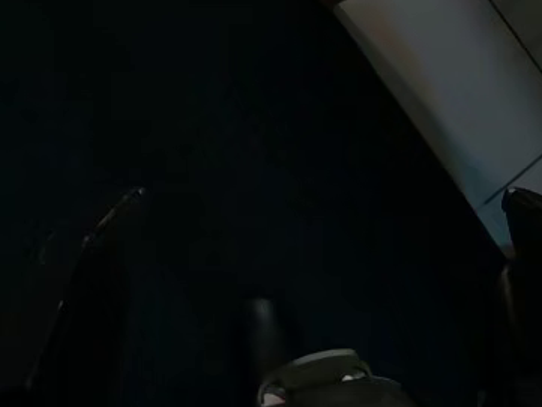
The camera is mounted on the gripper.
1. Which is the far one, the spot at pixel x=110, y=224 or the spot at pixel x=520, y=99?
spot at pixel x=520, y=99
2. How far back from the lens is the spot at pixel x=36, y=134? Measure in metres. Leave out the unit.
0.607
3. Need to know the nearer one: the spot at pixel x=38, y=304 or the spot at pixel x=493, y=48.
spot at pixel x=38, y=304
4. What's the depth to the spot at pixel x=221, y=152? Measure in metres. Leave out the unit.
0.650
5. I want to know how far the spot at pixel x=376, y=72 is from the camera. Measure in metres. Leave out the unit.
0.698
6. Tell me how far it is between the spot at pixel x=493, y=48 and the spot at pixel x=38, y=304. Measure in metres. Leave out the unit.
0.769
